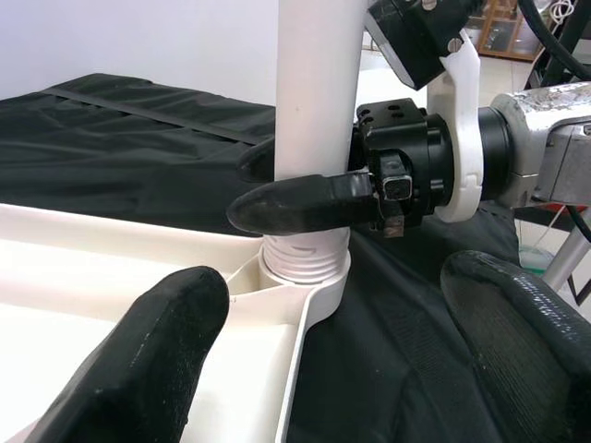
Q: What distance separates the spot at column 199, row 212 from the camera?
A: About 31.1 cm from the camera.
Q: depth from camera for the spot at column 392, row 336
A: About 22.8 cm.
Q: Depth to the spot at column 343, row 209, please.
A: Close to 17.8 cm.
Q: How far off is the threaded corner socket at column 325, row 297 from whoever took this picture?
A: Roughly 21.7 cm.
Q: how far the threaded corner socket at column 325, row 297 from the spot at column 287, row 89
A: Estimated: 11.5 cm.
